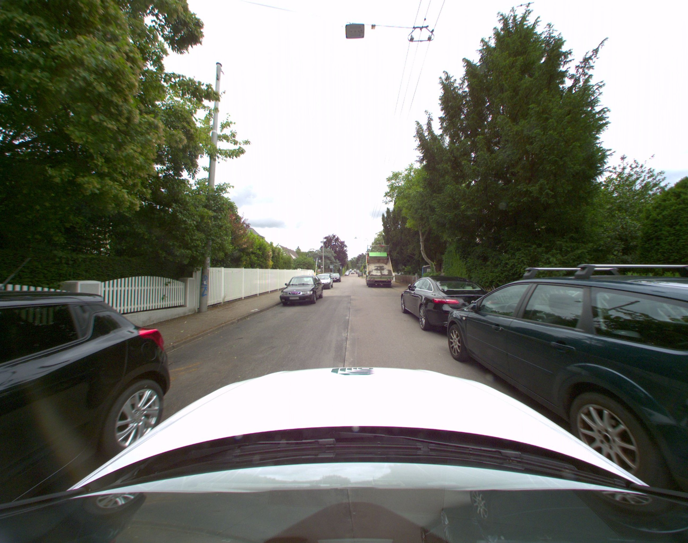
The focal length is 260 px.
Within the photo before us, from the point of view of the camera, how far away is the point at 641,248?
7.88 m

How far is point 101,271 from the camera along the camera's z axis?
251 inches

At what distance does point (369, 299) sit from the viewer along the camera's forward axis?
14.4 meters

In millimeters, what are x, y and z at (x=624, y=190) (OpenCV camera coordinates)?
(10990, -3137, 10248)

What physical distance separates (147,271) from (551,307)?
31.4ft

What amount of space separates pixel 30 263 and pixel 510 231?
13725 mm

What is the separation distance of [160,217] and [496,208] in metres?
11.7

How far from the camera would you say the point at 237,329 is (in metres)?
7.24

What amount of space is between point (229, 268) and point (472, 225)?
12005 mm

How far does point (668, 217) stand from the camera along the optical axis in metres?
7.03

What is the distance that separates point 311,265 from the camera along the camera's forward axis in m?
38.7

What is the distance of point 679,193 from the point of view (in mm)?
7020

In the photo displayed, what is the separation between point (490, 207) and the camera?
35.2ft

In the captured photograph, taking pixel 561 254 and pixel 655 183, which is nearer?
pixel 561 254

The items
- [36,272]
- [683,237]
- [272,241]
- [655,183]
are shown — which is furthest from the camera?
[272,241]

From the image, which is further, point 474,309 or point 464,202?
point 464,202

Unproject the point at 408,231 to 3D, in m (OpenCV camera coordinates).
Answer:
(5.80, -3.75, 25.17)

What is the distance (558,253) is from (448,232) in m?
4.78

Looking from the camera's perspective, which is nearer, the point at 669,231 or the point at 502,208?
the point at 669,231

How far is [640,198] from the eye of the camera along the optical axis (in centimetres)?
975

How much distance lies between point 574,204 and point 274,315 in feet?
38.4

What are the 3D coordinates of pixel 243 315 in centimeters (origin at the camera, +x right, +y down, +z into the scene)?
(-366, 158, 897)

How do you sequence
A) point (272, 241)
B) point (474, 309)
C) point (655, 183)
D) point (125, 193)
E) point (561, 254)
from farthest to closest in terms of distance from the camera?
1. point (272, 241)
2. point (655, 183)
3. point (561, 254)
4. point (125, 193)
5. point (474, 309)
